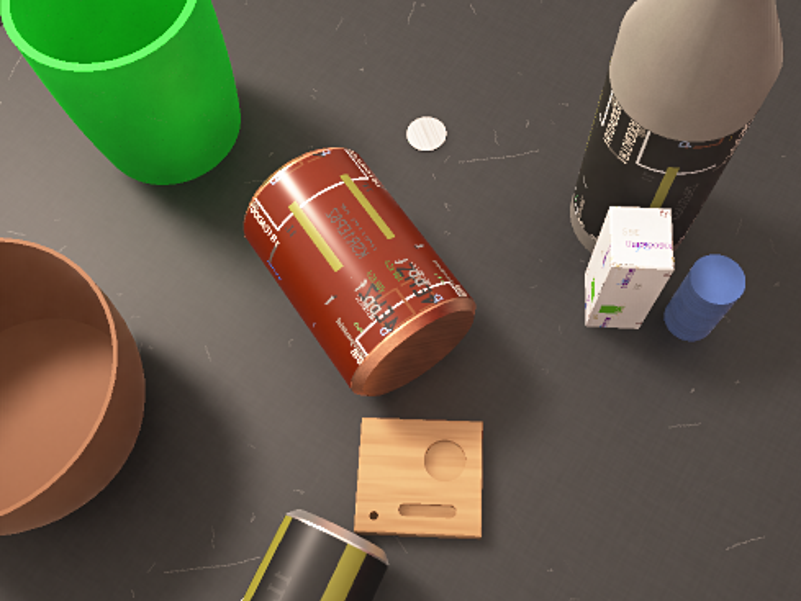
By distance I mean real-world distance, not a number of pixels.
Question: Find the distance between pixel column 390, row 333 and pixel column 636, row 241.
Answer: 120 millimetres

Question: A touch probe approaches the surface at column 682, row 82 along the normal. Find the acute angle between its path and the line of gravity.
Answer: 64 degrees

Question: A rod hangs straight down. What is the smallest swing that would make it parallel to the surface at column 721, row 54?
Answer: 26 degrees

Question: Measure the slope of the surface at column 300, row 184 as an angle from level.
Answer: 6 degrees

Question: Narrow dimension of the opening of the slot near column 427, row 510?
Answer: 6 millimetres

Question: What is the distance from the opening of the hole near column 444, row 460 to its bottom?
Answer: 4 millimetres

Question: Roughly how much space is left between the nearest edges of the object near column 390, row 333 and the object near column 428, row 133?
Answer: 49 millimetres

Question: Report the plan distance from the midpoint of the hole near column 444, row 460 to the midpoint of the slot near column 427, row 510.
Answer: 26 millimetres

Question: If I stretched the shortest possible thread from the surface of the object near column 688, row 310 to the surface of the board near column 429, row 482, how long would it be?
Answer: 114 millimetres

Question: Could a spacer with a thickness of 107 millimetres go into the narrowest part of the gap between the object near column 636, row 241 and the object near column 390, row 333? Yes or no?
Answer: No

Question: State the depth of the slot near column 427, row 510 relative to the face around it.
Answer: 4 millimetres

